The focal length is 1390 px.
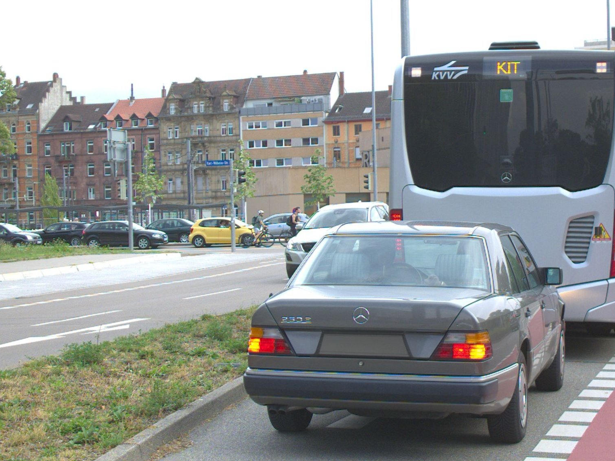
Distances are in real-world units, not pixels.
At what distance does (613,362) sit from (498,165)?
232cm

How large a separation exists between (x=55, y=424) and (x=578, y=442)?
11.6 ft

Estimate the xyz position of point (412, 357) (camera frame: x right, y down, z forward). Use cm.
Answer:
(62, 74, 821)

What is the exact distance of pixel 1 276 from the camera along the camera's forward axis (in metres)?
34.5

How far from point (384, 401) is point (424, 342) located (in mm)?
421

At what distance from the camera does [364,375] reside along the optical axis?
8.31 meters

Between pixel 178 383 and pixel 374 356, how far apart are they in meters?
3.68

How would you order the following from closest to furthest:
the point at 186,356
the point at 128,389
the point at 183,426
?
the point at 183,426, the point at 128,389, the point at 186,356

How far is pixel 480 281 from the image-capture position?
9239 mm

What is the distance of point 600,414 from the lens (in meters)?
10.7

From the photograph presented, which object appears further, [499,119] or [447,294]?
[499,119]

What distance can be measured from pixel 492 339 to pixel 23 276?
93.7 feet

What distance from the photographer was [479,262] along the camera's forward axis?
31.2ft

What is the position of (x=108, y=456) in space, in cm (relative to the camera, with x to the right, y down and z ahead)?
(-116, 131, 813)

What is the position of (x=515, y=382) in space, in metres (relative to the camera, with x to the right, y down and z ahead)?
(1.27, 0.92, 8.48)

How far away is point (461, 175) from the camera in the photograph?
1438 cm

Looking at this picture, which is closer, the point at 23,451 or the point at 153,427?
the point at 23,451

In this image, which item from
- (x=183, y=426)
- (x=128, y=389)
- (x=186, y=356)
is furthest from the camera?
(x=186, y=356)

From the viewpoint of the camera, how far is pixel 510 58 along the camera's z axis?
46.6 ft

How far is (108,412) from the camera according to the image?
10.1m

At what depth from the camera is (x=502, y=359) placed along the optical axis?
818cm

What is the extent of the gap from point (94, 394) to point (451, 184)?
4.99 m

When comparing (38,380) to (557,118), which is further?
(557,118)
